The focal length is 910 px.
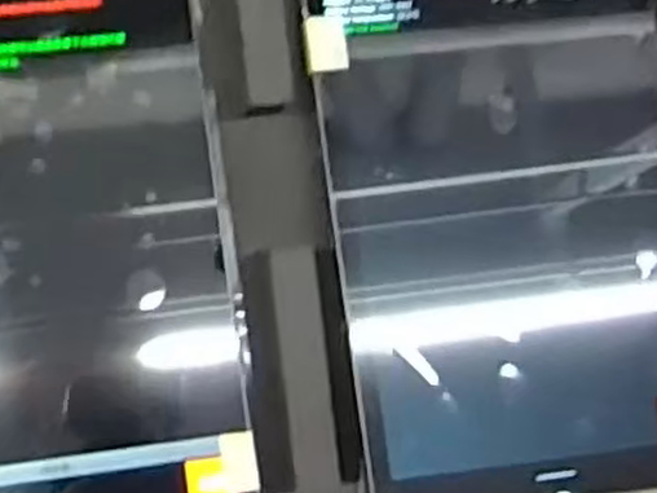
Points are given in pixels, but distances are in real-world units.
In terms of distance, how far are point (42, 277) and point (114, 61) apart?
0.101 meters

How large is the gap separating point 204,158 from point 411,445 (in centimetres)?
15.4

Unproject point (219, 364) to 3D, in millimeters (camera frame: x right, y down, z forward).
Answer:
(-47, 50, 384)

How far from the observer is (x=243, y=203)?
0.410 metres

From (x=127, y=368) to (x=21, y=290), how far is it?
0.183ft

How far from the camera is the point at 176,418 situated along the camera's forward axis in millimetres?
379

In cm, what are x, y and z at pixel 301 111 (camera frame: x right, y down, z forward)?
(-1.4, -6.0, 41.8)

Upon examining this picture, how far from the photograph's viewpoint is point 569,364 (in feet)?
1.414

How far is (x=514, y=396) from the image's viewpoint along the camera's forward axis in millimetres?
426

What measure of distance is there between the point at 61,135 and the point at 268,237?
101mm

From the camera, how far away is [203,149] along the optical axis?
1.305 ft

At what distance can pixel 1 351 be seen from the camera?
0.364 metres

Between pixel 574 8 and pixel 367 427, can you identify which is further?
pixel 574 8

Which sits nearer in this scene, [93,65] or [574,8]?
[93,65]

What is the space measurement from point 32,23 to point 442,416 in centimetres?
24.8

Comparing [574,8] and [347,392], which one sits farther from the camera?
[574,8]

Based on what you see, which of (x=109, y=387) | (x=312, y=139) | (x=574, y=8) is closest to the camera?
(x=109, y=387)

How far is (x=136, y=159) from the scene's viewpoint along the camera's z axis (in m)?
0.388

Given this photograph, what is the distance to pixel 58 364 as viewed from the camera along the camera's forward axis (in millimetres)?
369

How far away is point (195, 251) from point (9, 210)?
0.267 ft

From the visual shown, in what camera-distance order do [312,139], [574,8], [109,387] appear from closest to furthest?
1. [109,387]
2. [312,139]
3. [574,8]

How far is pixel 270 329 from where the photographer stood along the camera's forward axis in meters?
0.397

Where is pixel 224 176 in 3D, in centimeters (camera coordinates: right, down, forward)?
(-4.7, -3.1, 40.6)
